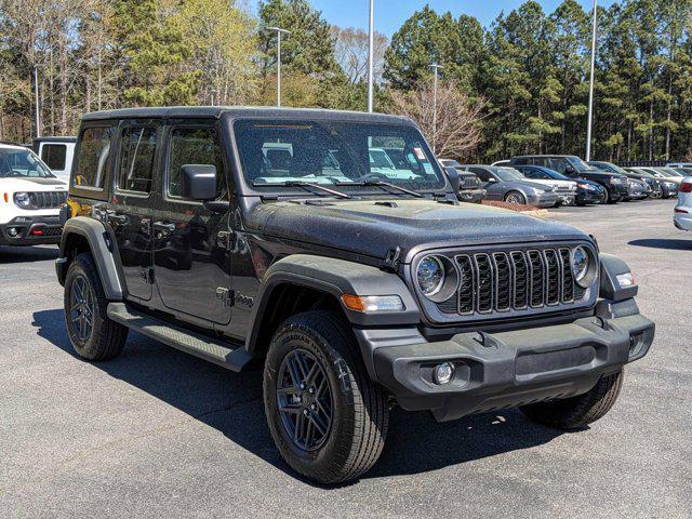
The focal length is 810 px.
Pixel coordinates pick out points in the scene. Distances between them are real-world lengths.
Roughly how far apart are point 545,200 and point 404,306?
23.6m

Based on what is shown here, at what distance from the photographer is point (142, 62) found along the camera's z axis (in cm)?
4916

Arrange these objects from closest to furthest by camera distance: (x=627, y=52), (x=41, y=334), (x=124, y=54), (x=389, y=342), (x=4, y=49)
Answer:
(x=389, y=342) < (x=41, y=334) < (x=4, y=49) < (x=124, y=54) < (x=627, y=52)

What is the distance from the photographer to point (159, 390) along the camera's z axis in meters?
5.75

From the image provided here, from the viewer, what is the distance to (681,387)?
5906 mm

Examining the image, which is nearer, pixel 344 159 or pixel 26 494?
pixel 26 494

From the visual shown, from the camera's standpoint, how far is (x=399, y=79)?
72.2 meters

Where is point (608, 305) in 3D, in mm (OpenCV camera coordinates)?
(1415, 248, 4348)

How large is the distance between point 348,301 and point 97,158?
11.8ft

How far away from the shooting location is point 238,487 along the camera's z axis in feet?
13.3

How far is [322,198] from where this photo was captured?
195 inches

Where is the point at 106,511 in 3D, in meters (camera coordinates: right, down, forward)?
(-1.13, 1.19, 3.79)

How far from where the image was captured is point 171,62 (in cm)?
4959

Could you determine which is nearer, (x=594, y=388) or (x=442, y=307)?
(x=442, y=307)

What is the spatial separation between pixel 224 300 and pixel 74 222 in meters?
2.18

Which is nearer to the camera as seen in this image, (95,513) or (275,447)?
(95,513)

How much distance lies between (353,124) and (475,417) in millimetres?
2114

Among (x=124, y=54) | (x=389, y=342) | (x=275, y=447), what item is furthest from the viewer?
(x=124, y=54)

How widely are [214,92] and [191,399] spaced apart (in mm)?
49717

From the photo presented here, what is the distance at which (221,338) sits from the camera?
5.12m

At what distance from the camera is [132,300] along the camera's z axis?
19.7 ft

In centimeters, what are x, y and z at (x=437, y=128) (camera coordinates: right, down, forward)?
(629, -905, 5547)

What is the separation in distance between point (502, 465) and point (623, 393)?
1.79 m
